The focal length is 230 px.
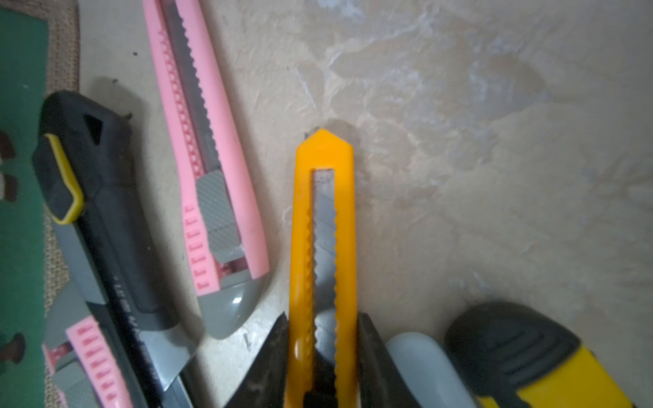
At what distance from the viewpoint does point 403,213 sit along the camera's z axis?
9.6 cm

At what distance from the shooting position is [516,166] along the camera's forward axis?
90 mm

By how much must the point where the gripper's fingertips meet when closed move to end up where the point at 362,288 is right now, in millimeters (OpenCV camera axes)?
(16, -16, 3)

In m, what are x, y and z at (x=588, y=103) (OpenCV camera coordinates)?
(0.100, -0.035, 0.086)

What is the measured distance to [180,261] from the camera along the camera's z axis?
0.111m

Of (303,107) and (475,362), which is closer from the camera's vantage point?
(475,362)

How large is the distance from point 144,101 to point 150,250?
69mm

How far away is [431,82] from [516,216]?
0.198ft

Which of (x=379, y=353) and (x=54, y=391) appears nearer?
(x=379, y=353)

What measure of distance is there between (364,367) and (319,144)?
7.7 centimetres

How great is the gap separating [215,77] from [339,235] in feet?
0.269

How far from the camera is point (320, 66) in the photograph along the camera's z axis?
0.332 feet

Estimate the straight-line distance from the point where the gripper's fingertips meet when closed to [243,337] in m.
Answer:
0.040

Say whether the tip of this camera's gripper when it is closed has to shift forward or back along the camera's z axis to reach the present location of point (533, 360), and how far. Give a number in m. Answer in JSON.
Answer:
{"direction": "back", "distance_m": 0.022}

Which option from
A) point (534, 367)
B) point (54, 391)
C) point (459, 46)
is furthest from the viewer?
point (54, 391)

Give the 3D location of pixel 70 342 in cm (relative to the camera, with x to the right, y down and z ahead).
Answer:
(-11.4, 6.0, 10.4)

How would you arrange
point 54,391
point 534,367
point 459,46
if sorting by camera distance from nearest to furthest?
point 534,367
point 459,46
point 54,391

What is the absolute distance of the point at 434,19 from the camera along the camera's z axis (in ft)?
0.310

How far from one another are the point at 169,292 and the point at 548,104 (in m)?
0.180

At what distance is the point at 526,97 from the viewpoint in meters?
0.089

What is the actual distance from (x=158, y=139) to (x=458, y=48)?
14.1 cm

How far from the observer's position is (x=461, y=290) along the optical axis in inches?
3.63

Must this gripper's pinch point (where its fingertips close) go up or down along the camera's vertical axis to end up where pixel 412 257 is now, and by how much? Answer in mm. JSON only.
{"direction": "up", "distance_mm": 29}

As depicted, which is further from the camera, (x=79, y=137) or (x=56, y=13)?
(x=56, y=13)

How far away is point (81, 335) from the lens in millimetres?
102

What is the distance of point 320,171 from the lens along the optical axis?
0.096m

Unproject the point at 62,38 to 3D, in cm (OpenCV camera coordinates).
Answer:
(-13.3, -7.8, 11.7)
